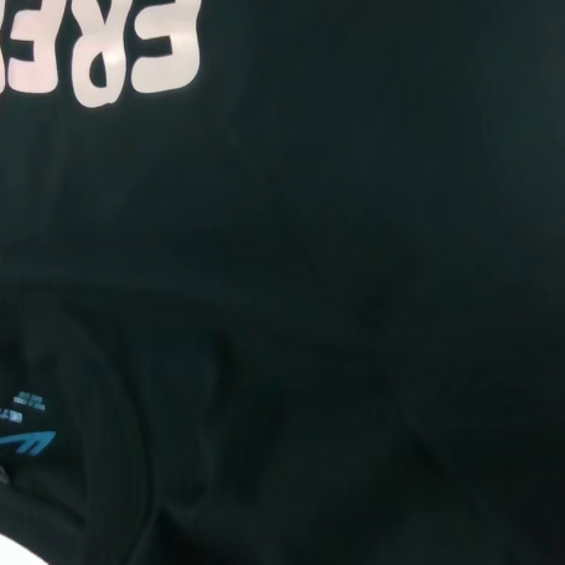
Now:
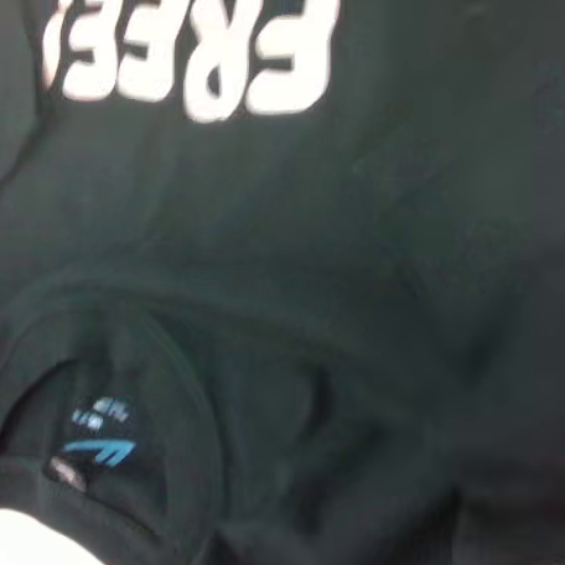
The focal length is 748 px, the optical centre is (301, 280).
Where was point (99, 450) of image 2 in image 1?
[21, 443]
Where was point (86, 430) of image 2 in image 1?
[8, 425]
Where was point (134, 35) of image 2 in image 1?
[18, 35]
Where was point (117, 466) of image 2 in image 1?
[38, 456]
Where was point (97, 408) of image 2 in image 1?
[16, 402]
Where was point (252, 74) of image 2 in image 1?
[132, 59]
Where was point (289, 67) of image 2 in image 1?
[166, 50]
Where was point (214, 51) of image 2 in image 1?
[95, 40]
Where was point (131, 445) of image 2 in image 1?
[52, 434]
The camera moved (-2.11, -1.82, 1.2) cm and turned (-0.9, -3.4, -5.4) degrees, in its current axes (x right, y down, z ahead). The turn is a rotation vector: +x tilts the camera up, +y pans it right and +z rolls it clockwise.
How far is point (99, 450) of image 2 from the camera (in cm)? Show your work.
In image 1: (21, 443)
Lens distortion: small
Corrected for the turn = (21, 443) rotated by (0.9, 3.4, 5.4) degrees = (58, 403)
Disparity in y = 403 - 450 = -47 px
Pixels from centre = 403 - 280 = 123 px
Depth = (focal length * move down - pixels from centre * move ahead) / disparity = (748 * (-1.82) - 123 * 1.2) / (-47) = (-1361.36 - 147.6) / (-47) = -1508.96 / (-47) = 32.1 cm
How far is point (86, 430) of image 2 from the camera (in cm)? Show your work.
In image 1: (8, 425)
Lens distortion: small
Corrected for the turn = (8, 425) rotated by (0.9, 3.4, 5.4) degrees = (47, 384)
Disparity in y = 384 - 430 = -46 px
Pixels from centre = 384 - 280 = 104 px
Depth = (focal length * move down - pixels from centre * move ahead) / disparity = (748 * (-1.82) - 104 * 1.2) / (-46) = (-1361.36 - 124.8) / (-46) = -1486.16 / (-46) = 32.3 cm
